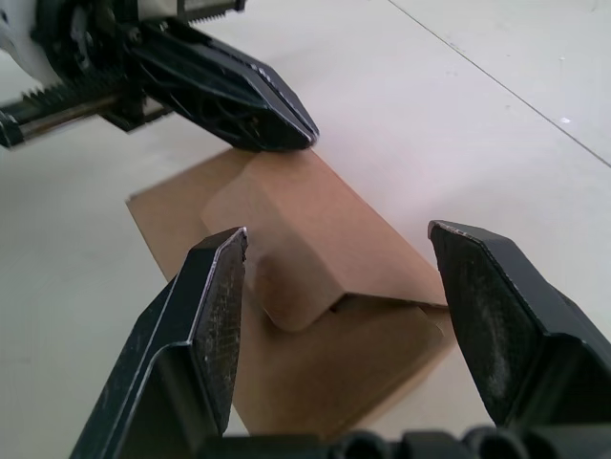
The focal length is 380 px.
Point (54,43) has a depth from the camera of 12.6 cm.
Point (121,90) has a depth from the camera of 13.4 cm.
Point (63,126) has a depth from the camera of 12.2 cm.
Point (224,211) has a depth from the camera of 12.3 cm.
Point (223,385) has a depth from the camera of 7.1 cm.
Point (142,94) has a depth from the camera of 13.8 cm.
